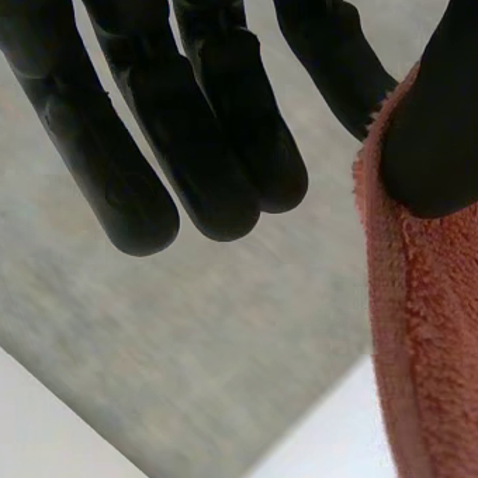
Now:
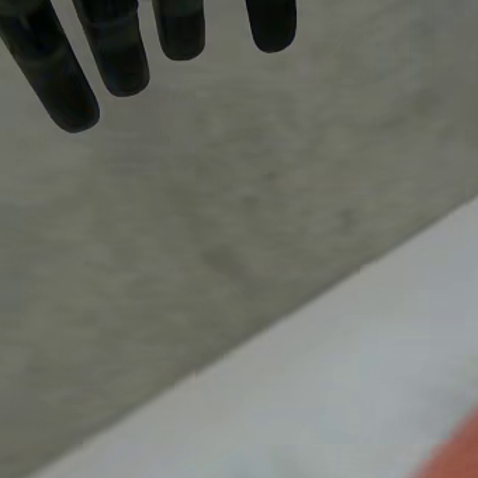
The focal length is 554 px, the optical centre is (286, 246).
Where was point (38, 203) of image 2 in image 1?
[303, 157]
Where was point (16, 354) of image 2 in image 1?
[319, 279]
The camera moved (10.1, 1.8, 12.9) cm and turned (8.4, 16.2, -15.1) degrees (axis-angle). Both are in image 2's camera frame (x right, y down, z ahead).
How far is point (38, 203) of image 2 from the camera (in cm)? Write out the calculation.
Same point in image 1: (303, 157)
Lens distortion: small
Corrected for the turn = (303, 157) rotated by (-8.4, -16.2, 15.1) degrees = (158, 224)
Parallax in x = 158 − 38 = 120 px
Pixels from centre = 158 − 286 = -128 px
Depth = (focal length × move right − pixels from centre × move ahead) ÷ parallax = (554 × 10.1 − (-128) × 12.9) ÷ 120 = (5595.4 − (-1651.2)) ÷ 120 = 7246.6 ÷ 120 = 60.4 cm
